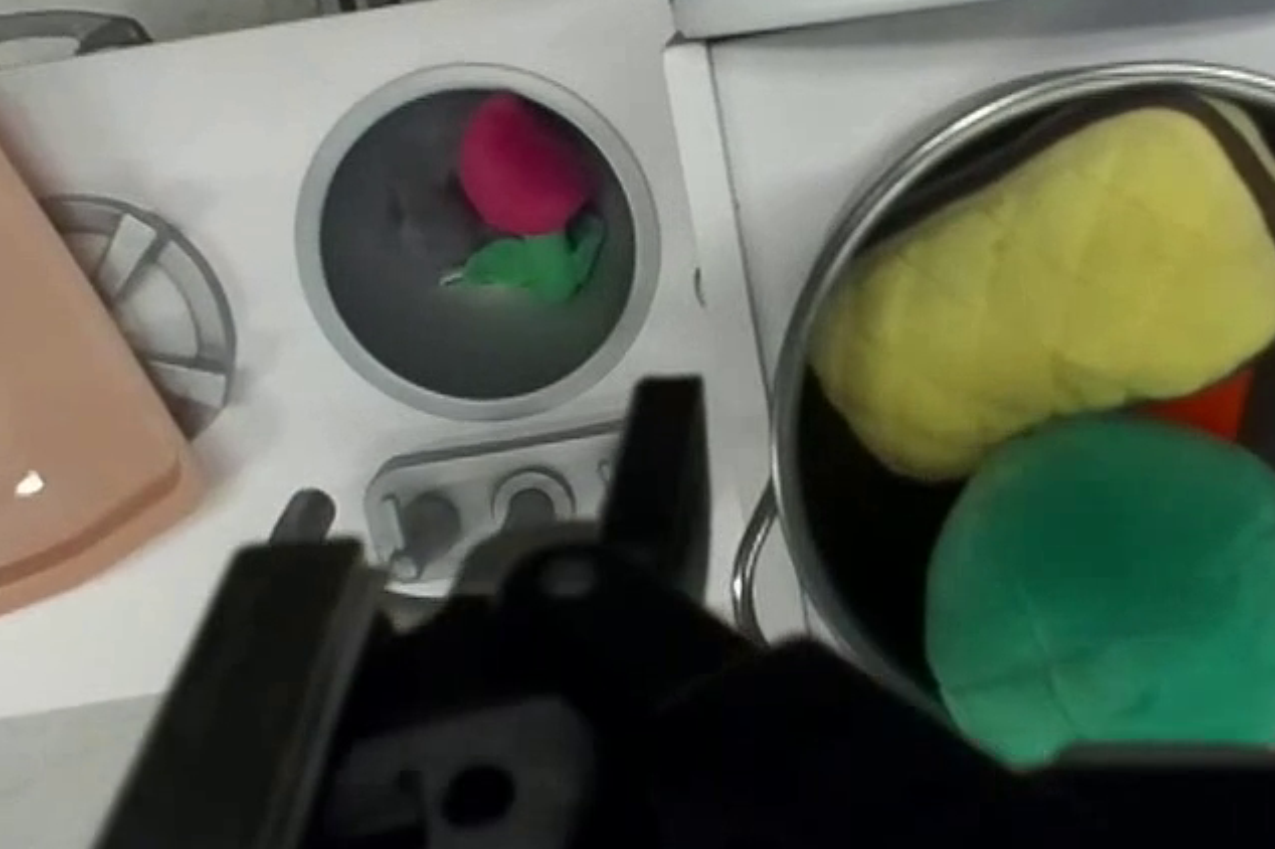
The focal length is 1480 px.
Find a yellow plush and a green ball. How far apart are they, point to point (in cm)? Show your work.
Yellow plush: pixel (1097, 284), depth: about 22.7 cm
Green ball: pixel (1123, 560), depth: about 21.8 cm
Gap across the image: about 4.1 cm
Depth gap = 22.7 - 21.8 = 0.9 cm
Distance = sqrt(gap across the image^2 + depth gap^2) = sqrt(4.1^2 + 0.9^2) = 4.2 cm
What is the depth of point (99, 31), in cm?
68.6
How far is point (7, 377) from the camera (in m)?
0.640
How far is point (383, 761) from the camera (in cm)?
10.7
